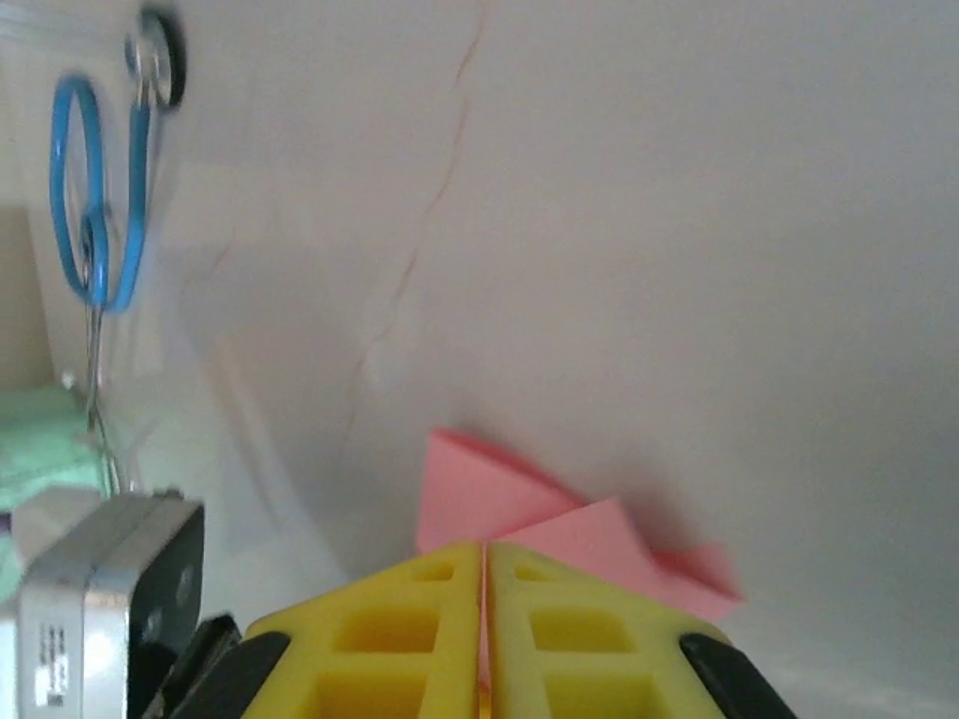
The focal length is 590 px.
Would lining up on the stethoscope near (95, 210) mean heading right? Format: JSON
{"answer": false}
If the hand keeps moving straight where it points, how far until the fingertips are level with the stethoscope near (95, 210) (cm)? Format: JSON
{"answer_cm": 31}
